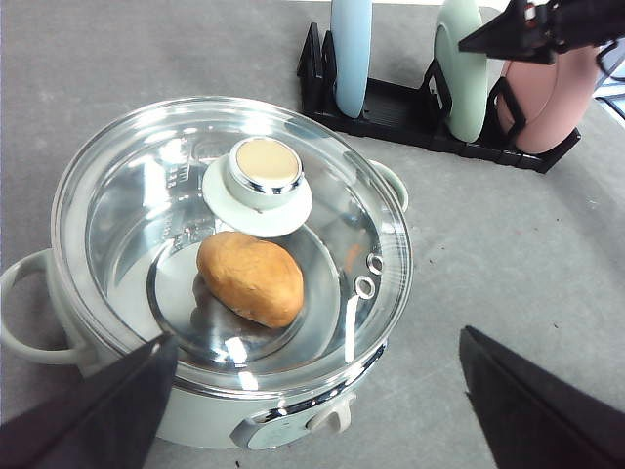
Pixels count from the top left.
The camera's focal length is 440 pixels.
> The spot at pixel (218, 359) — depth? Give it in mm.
350 millimeters.
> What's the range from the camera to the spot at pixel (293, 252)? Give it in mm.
417 millimeters.
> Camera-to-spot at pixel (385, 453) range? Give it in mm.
385 millimeters.
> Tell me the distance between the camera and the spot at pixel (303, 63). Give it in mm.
638 millimeters.
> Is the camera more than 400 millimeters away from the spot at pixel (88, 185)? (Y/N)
N.
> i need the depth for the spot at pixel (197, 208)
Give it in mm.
400 millimeters.
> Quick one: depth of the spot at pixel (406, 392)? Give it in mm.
424 millimeters.
